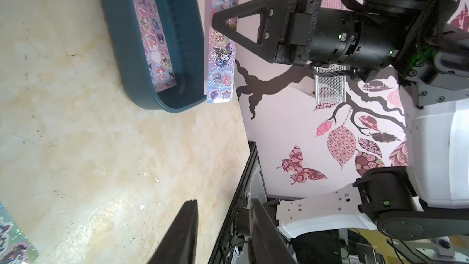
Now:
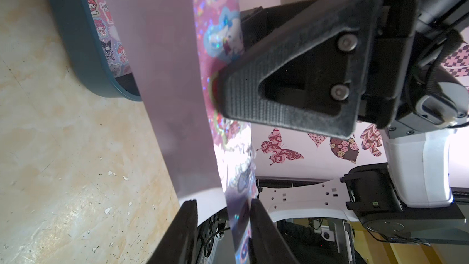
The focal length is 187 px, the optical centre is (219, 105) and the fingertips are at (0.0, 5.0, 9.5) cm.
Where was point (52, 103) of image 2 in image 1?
[108, 112]
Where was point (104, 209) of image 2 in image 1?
[139, 205]
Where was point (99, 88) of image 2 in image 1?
[142, 100]
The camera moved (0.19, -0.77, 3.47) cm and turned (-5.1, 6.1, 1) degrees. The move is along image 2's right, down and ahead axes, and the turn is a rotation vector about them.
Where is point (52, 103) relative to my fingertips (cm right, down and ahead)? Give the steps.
Same point in image 1: (108, 112)
Lens distortion: small
Corrected for the turn = (108, 112) rotated by (5.1, -6.1, -1) degrees = (79, 97)
Disparity in x = 79 - 52 = 27 px
Pixels from centre = 79 - 219 = -140 px
Depth = (focal length * move right - pixels from centre * move ahead) / disparity = (187 * 0.19 - (-140) * 3.47) / 27 = (35.53 - (-485.8)) / 27 = 521.33 / 27 = 19.3 cm
Right of the camera = (x - centre x) * depth / focal length = (52 - 219) * 19.3 / 187 = -17.2 cm
Down from the camera = (y - centre y) * depth / focal length = (103 - 105) * 19.3 / 187 = -0.2 cm
From the fingertips = (right, down, depth) - fingertips = (-17.2, -0.2, 19.3) - (0.0, 5.0, 9.5) = (-17.2, -5.2, 9.8) cm
Between the fingers? no
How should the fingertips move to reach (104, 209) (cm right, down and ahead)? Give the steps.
Same point in image 1: (139, 205)
Lens distortion: small
Corrected for the turn = (139, 205) rotated by (5.1, -6.1, -1) degrees = (120, 191)
Disparity in y = 191 - 209 = -18 px
Pixels from centre = 191 - 105 = 86 px
Depth = (focal length * move down - pixels from centre * move ahead) / disparity = (187 * (-0.77) - 86 * 3.47) / (-18) = (-143.99 - 298.42) / (-18) = -442.41 / (-18) = 24.6 cm
Right of the camera ≈ -15.2 cm
Down from the camera ≈ 12.9 cm
From the fingertips = (right, down, depth) - fingertips = (-15.2, 12.9, 24.6) - (0.0, 5.0, 9.5) = (-15.2, 7.9, 15.1) cm
Between the fingers? no
